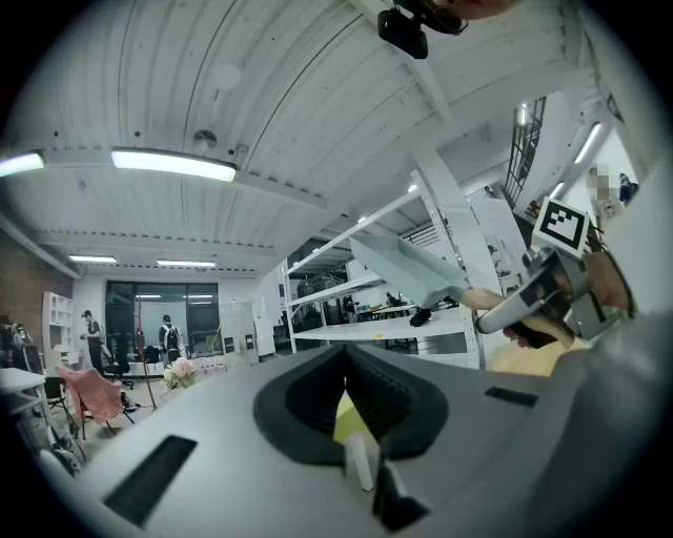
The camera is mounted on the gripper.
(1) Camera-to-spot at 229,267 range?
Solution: 4.18 m.
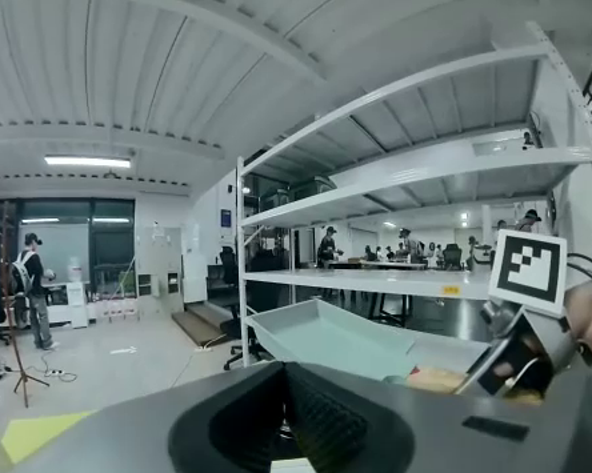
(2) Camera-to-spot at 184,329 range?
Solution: 2.58 m.
